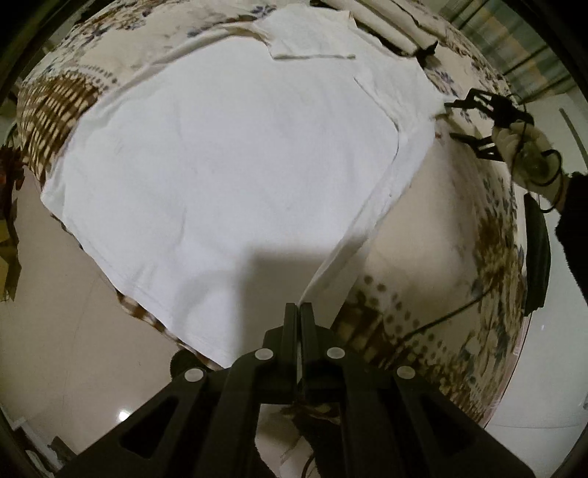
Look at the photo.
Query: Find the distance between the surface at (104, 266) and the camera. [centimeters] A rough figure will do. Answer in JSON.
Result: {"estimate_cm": 15}
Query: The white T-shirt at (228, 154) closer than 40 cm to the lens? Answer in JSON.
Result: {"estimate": true}
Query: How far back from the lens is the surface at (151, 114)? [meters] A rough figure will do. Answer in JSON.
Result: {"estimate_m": 0.17}
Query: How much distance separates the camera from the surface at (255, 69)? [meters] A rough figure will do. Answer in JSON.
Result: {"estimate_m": 0.21}
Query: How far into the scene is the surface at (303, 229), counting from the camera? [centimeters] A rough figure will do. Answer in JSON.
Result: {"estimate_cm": 20}
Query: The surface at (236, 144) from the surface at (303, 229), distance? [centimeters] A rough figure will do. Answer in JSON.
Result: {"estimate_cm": 10}
